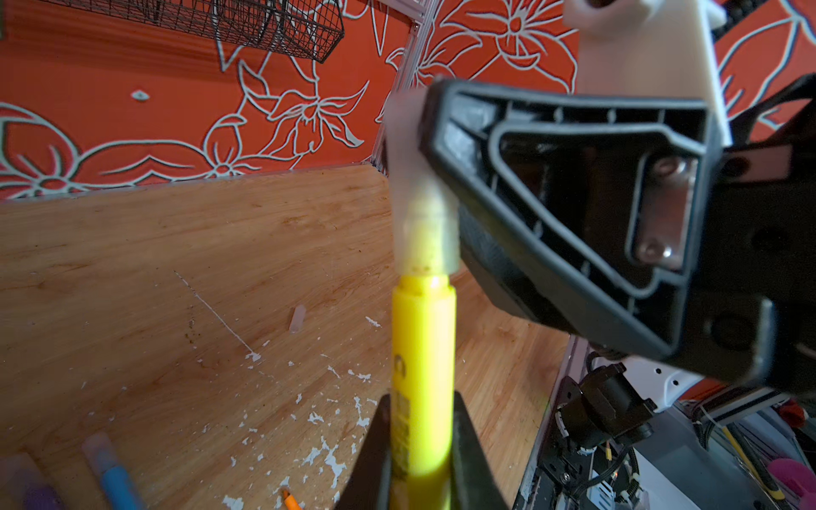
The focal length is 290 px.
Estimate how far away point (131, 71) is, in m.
0.422
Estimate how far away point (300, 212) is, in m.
0.605
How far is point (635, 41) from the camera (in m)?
0.105
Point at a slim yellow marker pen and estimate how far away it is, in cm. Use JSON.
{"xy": [429, 452], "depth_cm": 6.3}
